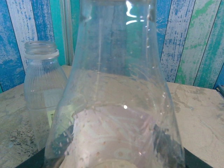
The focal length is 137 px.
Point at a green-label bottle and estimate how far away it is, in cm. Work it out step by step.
Position in the image: (40, 91)
Edge pixels: (24, 95), (61, 95)
Size in pixels = 61 − 24 = 37 px
Physical size ≈ 4.6 cm
Distance from the camera = focal length × physical size ÷ size in pixels = 137 × 4.6 ÷ 37 = 17.0 cm
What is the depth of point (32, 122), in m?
0.188
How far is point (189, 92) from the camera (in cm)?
50.9
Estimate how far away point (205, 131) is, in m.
0.323
